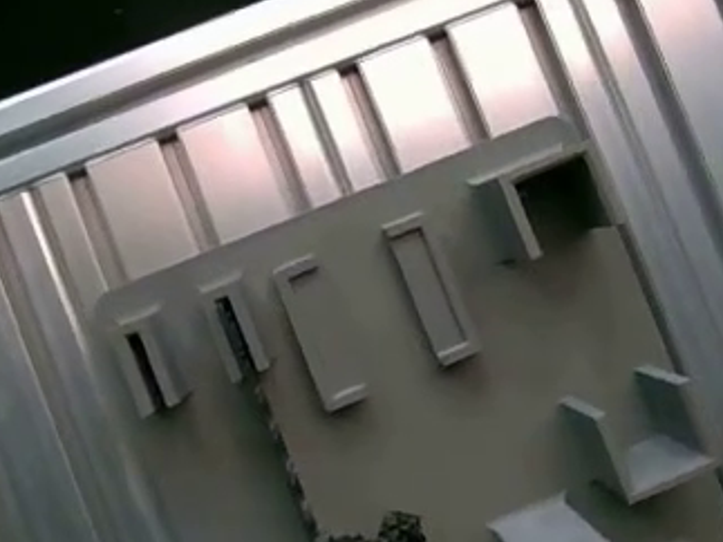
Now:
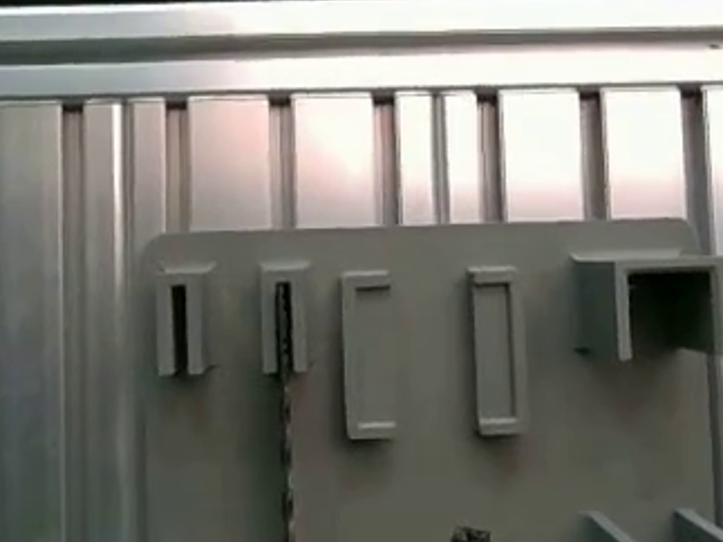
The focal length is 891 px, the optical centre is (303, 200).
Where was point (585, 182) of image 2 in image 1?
[459, 112]
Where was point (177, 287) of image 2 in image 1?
[132, 336]
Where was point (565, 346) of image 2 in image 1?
[488, 263]
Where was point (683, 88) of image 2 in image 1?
[517, 0]
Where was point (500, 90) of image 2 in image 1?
[357, 59]
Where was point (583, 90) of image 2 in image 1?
[430, 33]
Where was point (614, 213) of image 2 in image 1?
[495, 131]
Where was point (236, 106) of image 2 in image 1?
[130, 156]
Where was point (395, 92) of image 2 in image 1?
[266, 94]
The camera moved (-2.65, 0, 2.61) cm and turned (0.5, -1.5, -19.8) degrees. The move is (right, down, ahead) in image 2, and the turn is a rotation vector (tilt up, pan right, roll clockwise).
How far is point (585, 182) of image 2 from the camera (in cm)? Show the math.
In image 1: (459, 112)
Lens distortion: small
Corrected for the turn = (459, 112) rotated by (-0.5, 1.5, 19.8) degrees = (502, 182)
Disparity in x = 502 - 585 = -83 px
Pixels from centre = 502 - 303 = 199 px
Depth = (focal length * move right - pixels from centre * move ahead) / disparity = (891 * (-2.65) - 199 * 2.61) / (-83) = (-2361.15 - 519.39) / (-83) = -2880.54 / (-83) = 34.7 cm
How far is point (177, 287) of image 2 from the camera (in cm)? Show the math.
In image 1: (132, 336)
Lens distortion: small
Corrected for the turn = (132, 336) rotated by (-0.5, 1.5, 19.8) degrees = (118, 281)
Disparity in x = 118 - 177 = -59 px
Pixels from centre = 118 - 303 = -185 px
Depth = (focal length * move right - pixels from centre * move ahead) / disparity = (891 * (-2.65) - (-185) * 2.61) / (-59) = (-2361.15 - (-482.85)) / (-59) = -1878.3 / (-59) = 31.8 cm
